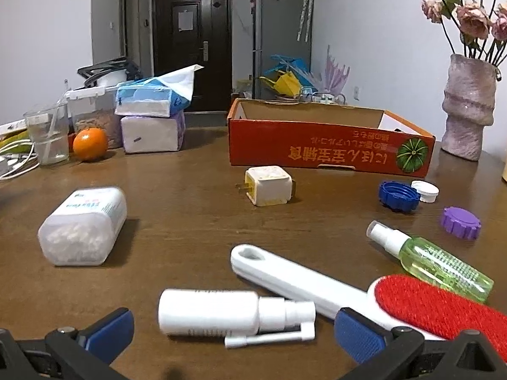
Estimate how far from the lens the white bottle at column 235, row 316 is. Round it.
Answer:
approximately 18 cm
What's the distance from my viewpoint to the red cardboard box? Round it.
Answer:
approximately 43 cm
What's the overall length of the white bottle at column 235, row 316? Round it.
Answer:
approximately 10 cm
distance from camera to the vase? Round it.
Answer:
approximately 48 cm
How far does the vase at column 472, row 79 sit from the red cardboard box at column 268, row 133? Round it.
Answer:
approximately 51 cm
